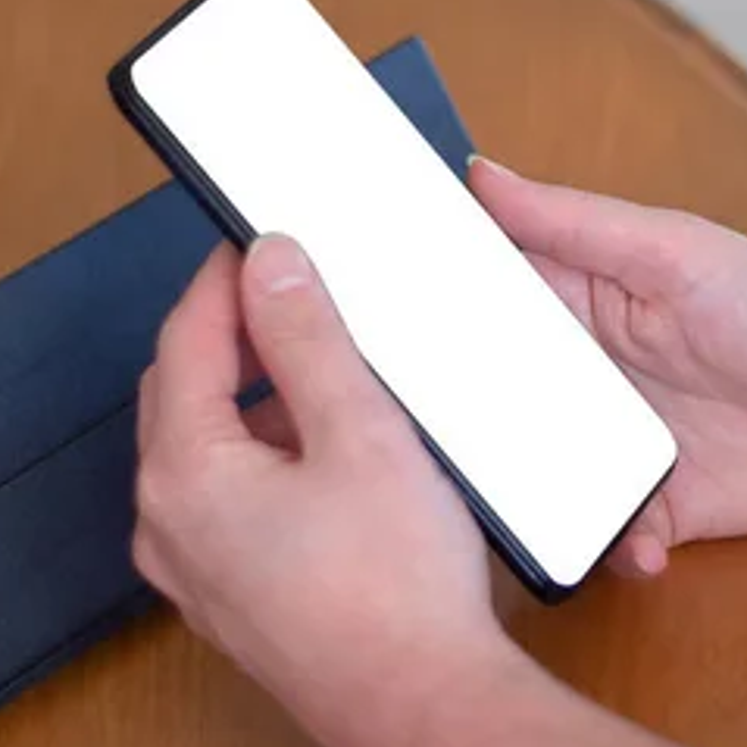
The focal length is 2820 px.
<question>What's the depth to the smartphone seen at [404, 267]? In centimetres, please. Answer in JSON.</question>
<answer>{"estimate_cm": 62.6}</answer>
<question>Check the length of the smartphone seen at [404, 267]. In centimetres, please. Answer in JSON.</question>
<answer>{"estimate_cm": 15.2}</answer>
